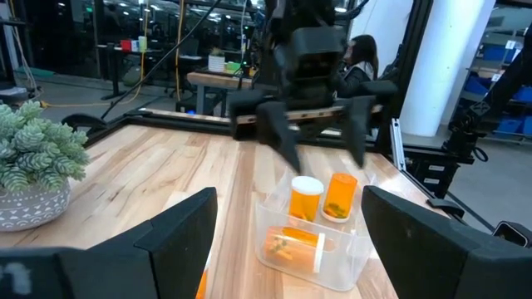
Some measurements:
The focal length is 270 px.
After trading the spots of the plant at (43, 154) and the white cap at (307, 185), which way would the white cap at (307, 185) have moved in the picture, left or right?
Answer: left
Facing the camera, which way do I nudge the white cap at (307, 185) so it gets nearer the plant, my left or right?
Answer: right
